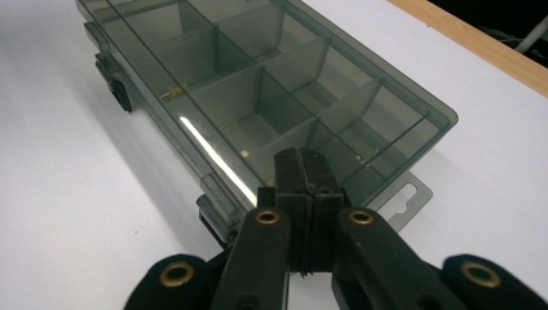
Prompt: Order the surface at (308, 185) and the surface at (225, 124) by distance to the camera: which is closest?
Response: surface at (308, 185)

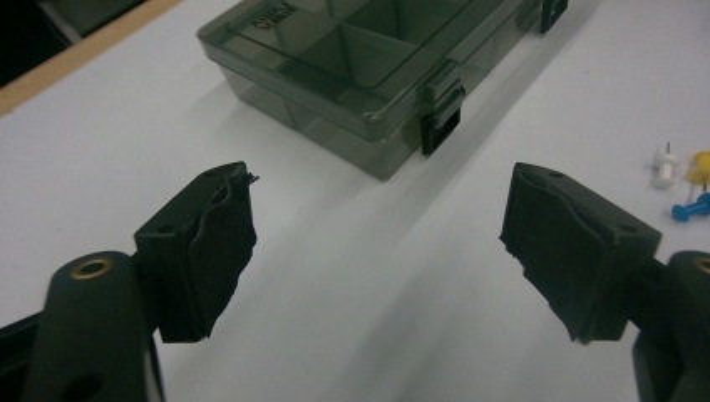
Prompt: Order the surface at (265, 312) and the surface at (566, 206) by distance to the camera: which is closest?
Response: surface at (566, 206)

